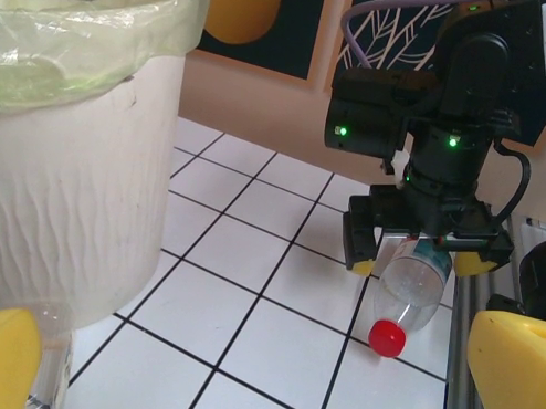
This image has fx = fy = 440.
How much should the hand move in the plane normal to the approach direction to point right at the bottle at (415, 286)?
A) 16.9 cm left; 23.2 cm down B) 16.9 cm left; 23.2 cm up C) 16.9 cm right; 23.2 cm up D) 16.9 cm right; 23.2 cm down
D

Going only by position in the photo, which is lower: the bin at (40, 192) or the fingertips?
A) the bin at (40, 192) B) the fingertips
B

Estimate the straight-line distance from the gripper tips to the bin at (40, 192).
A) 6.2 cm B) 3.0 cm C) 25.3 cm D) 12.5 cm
C

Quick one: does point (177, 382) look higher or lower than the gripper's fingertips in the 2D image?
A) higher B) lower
B

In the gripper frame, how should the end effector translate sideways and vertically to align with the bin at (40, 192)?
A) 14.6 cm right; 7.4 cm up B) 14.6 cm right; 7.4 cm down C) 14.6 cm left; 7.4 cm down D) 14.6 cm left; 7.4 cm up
C

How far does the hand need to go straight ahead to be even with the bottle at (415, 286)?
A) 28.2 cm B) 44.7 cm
A

